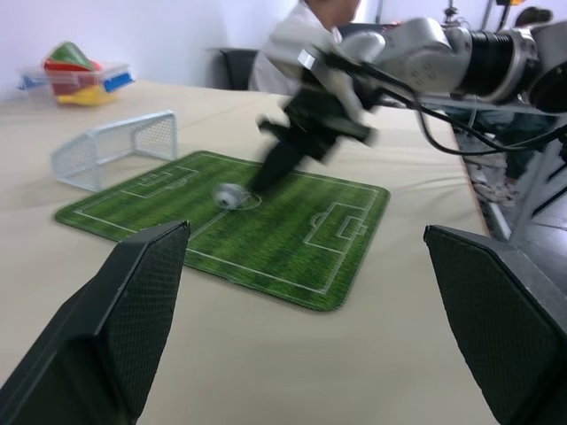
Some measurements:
Need depth of the soccer ball from the camera. Give it in centimetres.
29.5 cm
To grasp the soccer ball, what opening width is needed (centimetres)?
2.4 cm
